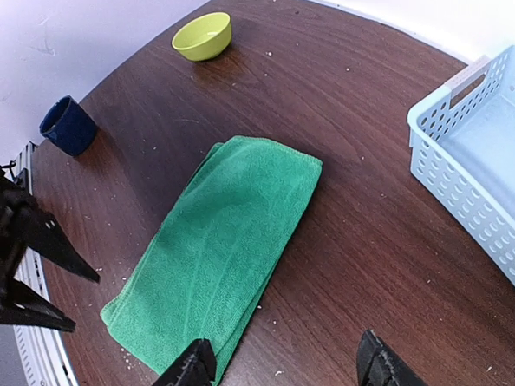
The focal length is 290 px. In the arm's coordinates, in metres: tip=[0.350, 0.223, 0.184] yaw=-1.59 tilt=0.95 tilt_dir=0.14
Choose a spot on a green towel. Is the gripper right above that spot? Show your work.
Green towel: pixel (199, 280)
Where the gripper would land: (328, 350)
Gap right in the picture ≈ -0.122 m
Gap up in the picture ≈ 0.070 m
Picture right, in the arm's axes = (cos(yaw), sin(yaw)) = (cos(-1.59), sin(-1.59)) = (-0.019, -1.000)
Picture up, in the arm's axes = (-sin(yaw), cos(yaw)) = (1.000, -0.019)
Move = gap right × picture right + gap up × picture up = -0.122 × (-0.019, -1.000) + 0.070 × (1.000, -0.019) = (0.072, 0.121) m
New position = tip + move = (0.350, 0.223) + (0.072, 0.121) = (0.422, 0.344) m
Length of the move = √(0.072² + 0.121²) = 0.141 m
Lined up (within 0.02 m)? 0.141 ≥ 0.02, so no
